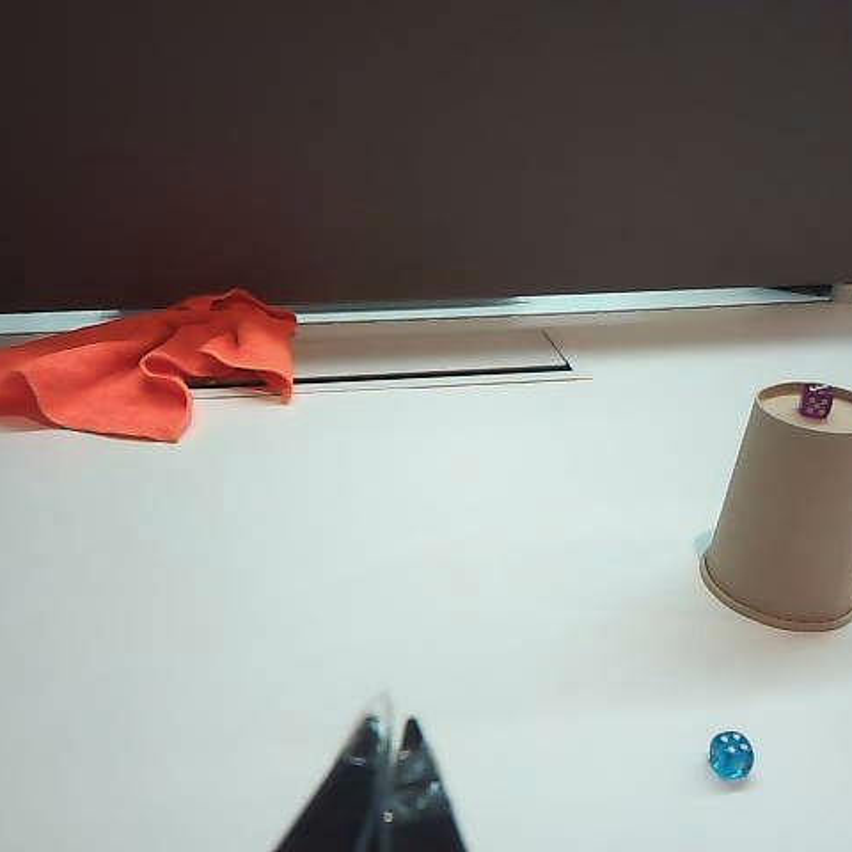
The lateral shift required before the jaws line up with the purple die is 157 mm to the right.
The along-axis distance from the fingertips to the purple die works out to 245 mm.
